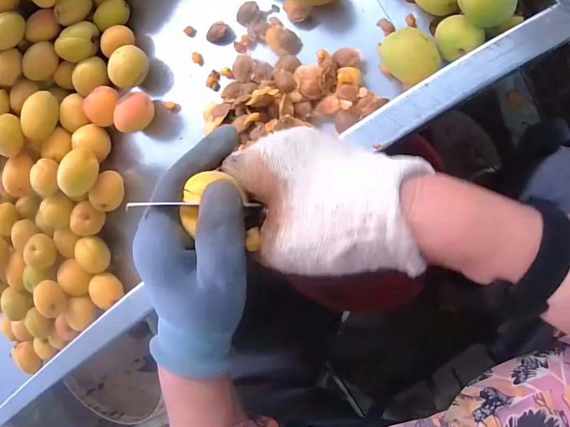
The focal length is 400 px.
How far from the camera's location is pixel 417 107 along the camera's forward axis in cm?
25.5

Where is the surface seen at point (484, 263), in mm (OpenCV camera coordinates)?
(93, 23, 170)

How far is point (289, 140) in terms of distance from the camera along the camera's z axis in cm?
20.4

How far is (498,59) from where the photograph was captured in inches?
9.18

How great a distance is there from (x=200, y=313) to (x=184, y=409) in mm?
81

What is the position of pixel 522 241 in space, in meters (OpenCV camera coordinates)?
(0.110, 0.012, 0.164)

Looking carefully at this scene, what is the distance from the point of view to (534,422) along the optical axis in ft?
0.554

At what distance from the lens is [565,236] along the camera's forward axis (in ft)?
0.554

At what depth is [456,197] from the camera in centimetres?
17.5

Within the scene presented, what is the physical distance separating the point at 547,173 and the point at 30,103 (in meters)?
0.491

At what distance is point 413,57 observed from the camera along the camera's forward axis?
0.265 m

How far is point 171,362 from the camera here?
24.1cm

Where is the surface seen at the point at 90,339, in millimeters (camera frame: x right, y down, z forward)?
(-206, 125, 367)

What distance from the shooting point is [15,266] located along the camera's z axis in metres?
0.395
